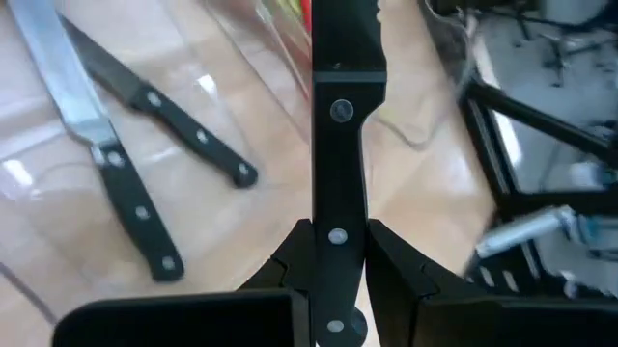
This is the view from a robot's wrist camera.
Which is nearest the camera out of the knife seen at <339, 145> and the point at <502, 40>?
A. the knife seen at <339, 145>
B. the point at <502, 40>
A
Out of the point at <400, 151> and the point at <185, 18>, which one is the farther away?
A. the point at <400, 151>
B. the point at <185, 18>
A
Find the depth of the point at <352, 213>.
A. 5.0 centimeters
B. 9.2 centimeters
B
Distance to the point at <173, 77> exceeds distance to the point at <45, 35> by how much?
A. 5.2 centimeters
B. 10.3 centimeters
A
